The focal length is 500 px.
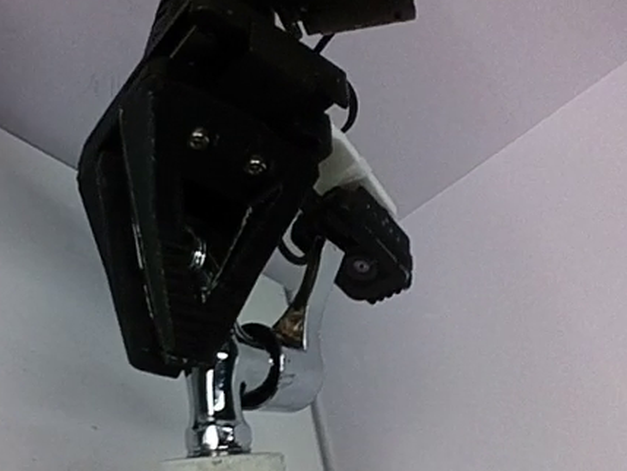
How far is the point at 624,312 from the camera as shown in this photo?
0.568 metres

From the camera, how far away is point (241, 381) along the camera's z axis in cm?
14.5

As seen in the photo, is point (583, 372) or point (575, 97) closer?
point (583, 372)

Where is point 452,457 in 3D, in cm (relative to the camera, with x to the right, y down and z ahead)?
(19.6, 29.4, 62.2)

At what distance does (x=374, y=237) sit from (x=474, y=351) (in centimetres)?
53.7

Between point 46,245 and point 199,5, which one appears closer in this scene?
point 199,5

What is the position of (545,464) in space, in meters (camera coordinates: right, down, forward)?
(0.300, 0.275, 0.543)

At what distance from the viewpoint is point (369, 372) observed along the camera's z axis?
768 millimetres

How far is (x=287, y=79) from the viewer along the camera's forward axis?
15.4cm

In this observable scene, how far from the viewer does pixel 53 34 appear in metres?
0.489

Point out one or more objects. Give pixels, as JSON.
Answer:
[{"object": "chrome water faucet", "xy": [219, 410]}]

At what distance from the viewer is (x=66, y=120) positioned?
57.2 centimetres

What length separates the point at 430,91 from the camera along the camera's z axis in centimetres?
68.5

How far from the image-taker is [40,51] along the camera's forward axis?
49.7 centimetres

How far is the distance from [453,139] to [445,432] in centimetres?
43.5

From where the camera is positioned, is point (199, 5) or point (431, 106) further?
point (431, 106)

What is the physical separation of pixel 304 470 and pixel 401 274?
0.505 metres

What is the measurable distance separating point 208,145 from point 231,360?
2.56 inches
